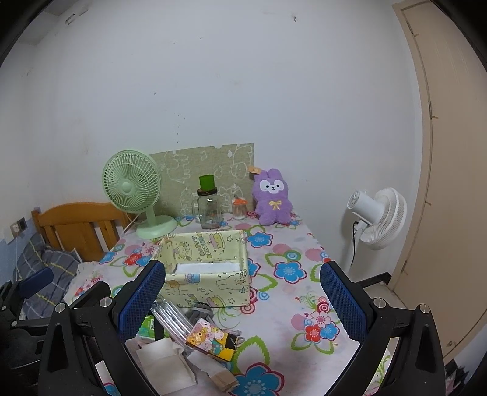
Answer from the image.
1. What distance separates the pale yellow fabric storage box seen at (222, 250) from the white floor fan seen at (381, 213)?
a) 354 mm b) 657 mm c) 1221 mm
b
2. Does the purple plush rabbit have a width larger than 60 mm?
a) Yes b) No
a
3. So how far away from us is the green cap in this picture?
a) 1128 mm b) 616 mm c) 336 mm
b
